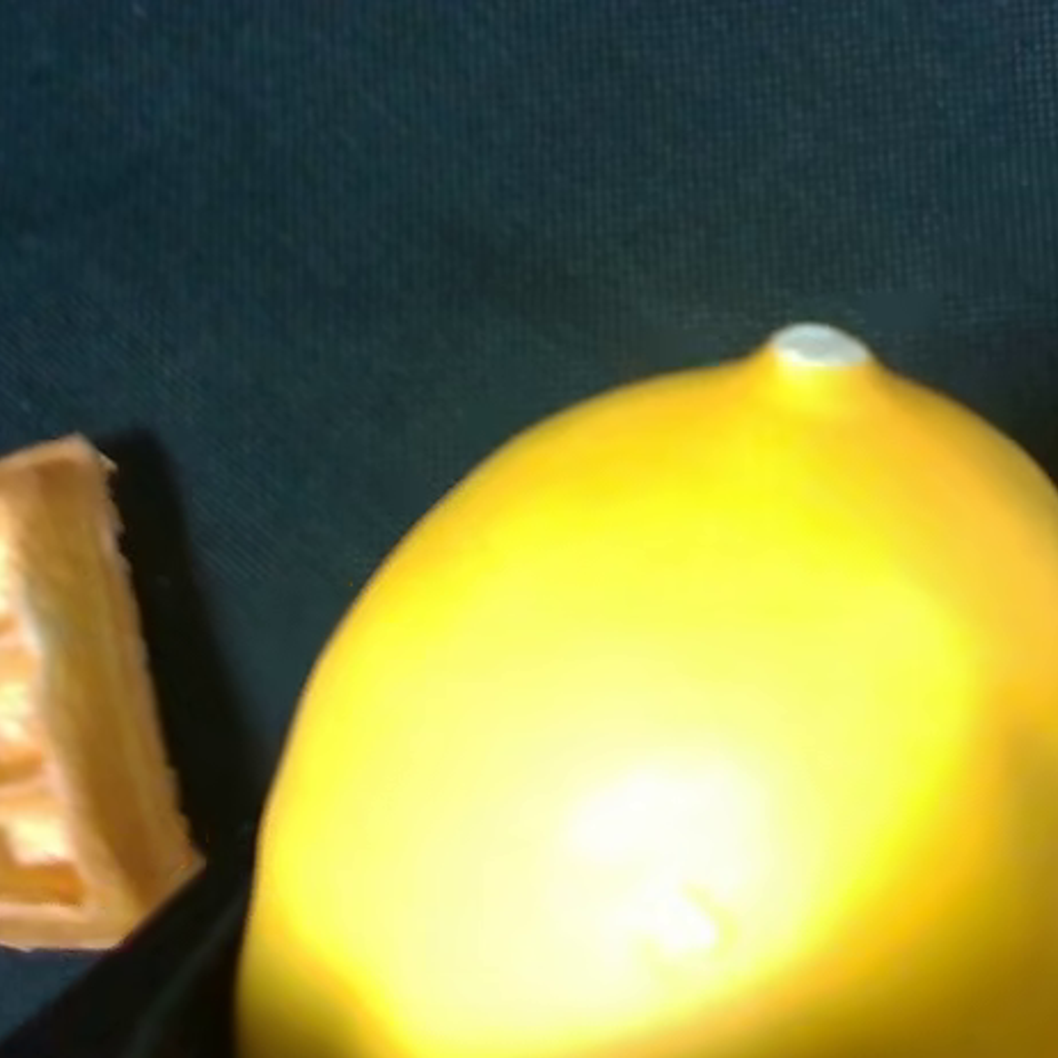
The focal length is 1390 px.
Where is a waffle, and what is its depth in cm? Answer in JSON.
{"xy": [53, 846], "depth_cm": 20.9}
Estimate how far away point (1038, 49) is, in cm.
25.6
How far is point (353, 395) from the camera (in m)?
0.252
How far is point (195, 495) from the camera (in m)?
0.250
